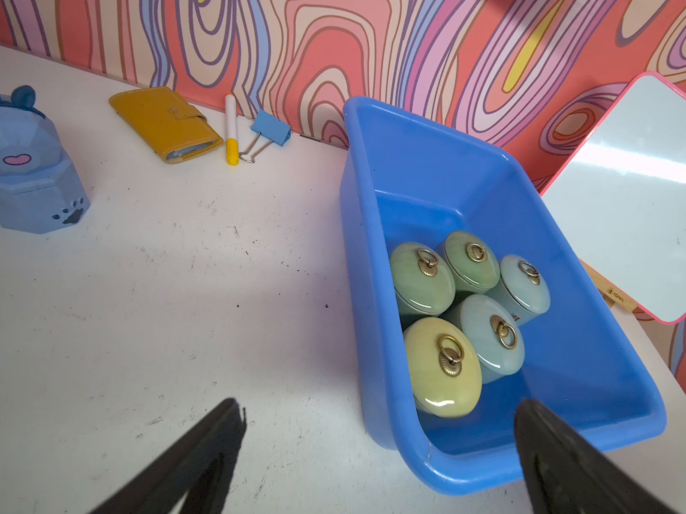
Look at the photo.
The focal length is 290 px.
### To make the green canister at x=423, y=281 bump the yellow pouch by a sideways shove, should the shove go rightward or leftward, as the camera sees it?
leftward

### Taking x as the pixel column, increasing rightward, which object would argmax over x return: the yellow pouch or the blue binder clip?
the blue binder clip

